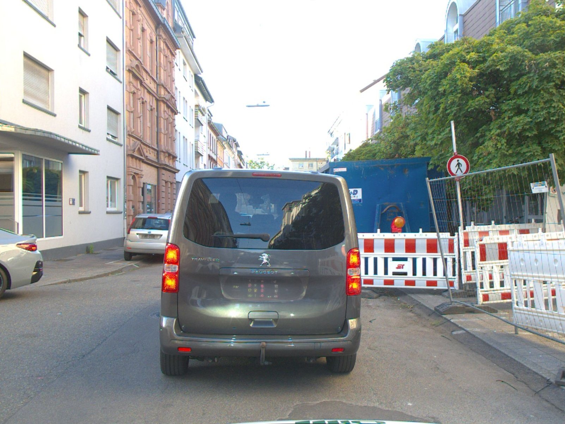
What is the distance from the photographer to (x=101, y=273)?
47.9ft

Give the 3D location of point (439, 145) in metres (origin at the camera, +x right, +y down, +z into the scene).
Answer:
(3.50, -1.42, 12.53)

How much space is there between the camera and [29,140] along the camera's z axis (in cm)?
1609

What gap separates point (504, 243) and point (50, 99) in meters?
14.9

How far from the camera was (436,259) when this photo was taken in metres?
12.4

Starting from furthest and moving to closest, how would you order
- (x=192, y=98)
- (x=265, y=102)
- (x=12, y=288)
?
(x=192, y=98) → (x=265, y=102) → (x=12, y=288)

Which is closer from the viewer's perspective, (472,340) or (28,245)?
(472,340)

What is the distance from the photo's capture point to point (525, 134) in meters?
9.29

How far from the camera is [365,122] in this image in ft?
200

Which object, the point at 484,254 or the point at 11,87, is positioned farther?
the point at 11,87

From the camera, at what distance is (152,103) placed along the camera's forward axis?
106 feet

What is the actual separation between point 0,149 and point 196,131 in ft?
129

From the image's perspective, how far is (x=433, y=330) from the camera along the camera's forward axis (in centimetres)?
758

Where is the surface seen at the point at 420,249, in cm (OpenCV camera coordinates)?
(256, 67, 1046)

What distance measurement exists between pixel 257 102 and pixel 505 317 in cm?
2713

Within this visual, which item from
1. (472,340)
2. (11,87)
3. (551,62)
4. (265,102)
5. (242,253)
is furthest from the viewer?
(265,102)

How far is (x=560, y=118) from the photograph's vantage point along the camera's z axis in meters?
9.09

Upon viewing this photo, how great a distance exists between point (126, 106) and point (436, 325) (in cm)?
2184

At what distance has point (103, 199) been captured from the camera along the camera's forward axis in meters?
23.3

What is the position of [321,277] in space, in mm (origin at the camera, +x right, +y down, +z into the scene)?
(337, 542, 4960)

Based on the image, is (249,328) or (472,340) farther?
(472,340)

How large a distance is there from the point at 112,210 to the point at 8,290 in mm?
15439

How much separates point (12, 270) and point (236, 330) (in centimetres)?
670
